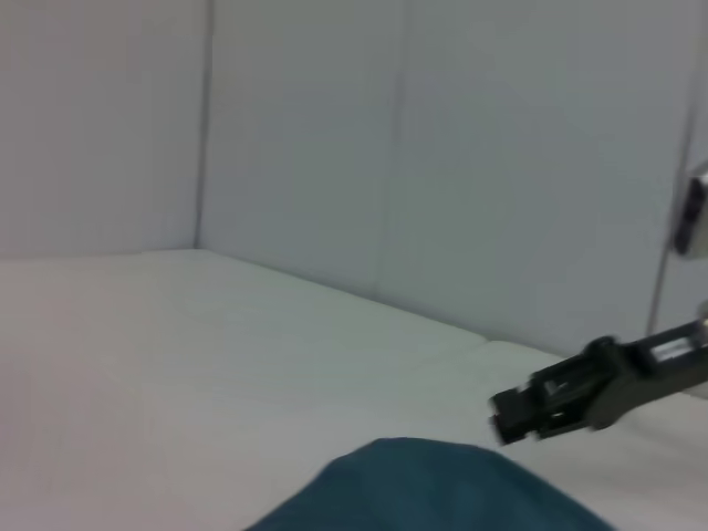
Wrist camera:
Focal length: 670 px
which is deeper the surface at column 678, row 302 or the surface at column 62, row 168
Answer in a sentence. The surface at column 62, row 168 is the farther one.
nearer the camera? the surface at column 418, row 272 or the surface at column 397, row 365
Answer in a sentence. It's the surface at column 397, row 365.
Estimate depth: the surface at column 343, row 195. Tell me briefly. Around 107.0 cm.
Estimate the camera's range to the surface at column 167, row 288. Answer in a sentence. I'd say 94.1 cm.
